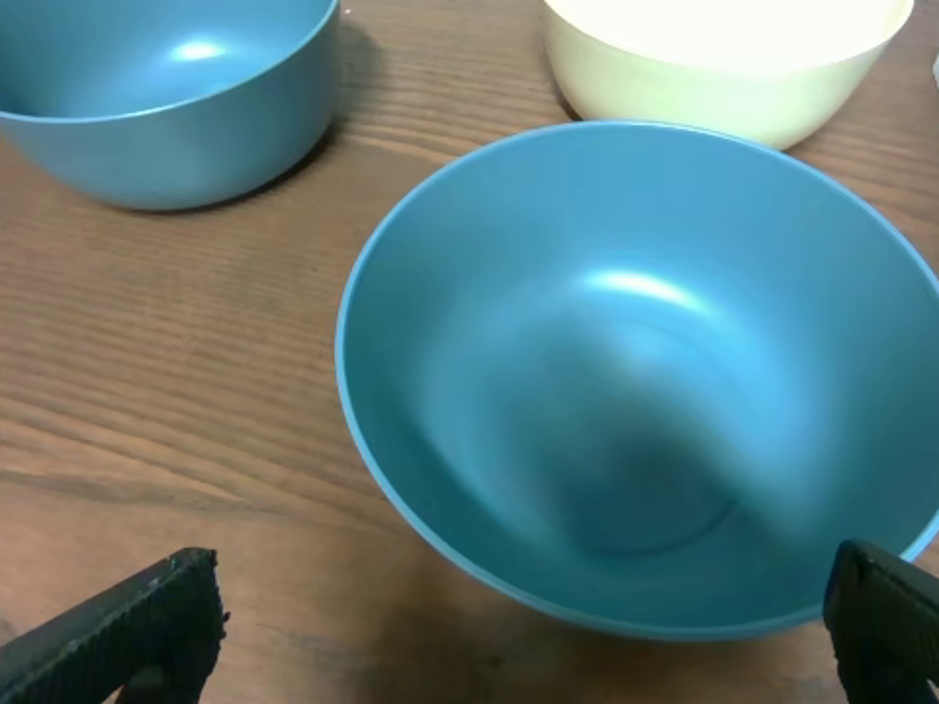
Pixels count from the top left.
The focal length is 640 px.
Is less or more of the light blue cup at pixel (186, 59) found on the photo's left half than on its right half? Answer in JSON.

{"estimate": "more"}

To slide the light blue cup at pixel (186, 59) away from the centre of the photo, which side of it should I push, right or left? Answer in JSON.

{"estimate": "right"}

Should someone behind the camera, looking the same way, grab the white bowl at pixel (748, 67) with their left or right hand to avoid reaching across their body? Answer in JSON.

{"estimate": "right"}

If the two vertical halves of the frame changed places, would the white bowl at pixel (748, 67) be found to the right of the centre line? Answer in JSON.

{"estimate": "no"}

If one arm comes in from the left edge of the photo and another from the right, which arm is nearer to the blue bowl at pixel (656, 374), right or left? Answer in JSON.

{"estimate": "right"}

